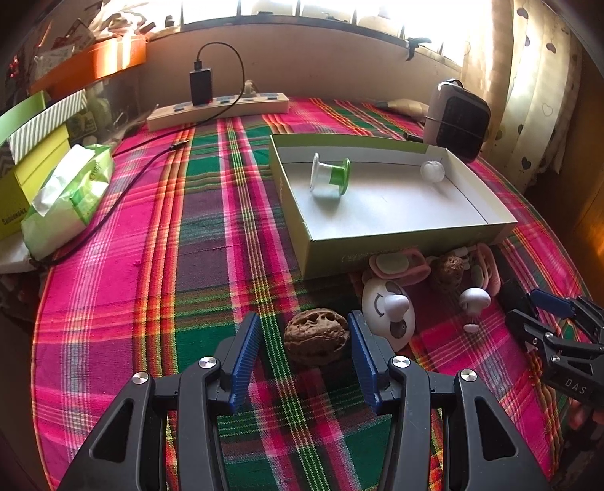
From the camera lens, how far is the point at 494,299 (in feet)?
0.486

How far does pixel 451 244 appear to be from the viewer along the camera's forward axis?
0.156 meters

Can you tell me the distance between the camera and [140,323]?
113 millimetres

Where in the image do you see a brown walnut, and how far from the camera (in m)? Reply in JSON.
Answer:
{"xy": [316, 335], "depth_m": 0.099}

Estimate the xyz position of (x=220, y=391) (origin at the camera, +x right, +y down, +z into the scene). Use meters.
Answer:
(-0.028, 0.049, 0.064)

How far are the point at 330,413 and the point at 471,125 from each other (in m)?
0.423

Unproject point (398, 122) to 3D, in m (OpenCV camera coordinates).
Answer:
(0.213, -0.276, 0.438)

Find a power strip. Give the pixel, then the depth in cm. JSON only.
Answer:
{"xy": [219, 109], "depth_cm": 32.8}

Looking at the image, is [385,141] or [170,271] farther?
[385,141]

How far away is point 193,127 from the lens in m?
0.316

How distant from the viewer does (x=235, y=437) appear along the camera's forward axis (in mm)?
82

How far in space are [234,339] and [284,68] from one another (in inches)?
23.00

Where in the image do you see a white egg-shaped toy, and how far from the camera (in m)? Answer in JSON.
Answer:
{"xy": [386, 311], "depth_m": 0.112}

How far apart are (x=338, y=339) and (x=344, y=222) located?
0.103 meters

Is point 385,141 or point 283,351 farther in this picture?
point 385,141

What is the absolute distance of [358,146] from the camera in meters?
0.239

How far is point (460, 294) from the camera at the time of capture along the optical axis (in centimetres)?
13.5

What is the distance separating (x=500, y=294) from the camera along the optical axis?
0.148m

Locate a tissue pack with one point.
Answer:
(69,194)

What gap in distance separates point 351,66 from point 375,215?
19.90 inches

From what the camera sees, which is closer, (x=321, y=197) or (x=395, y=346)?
(x=395, y=346)
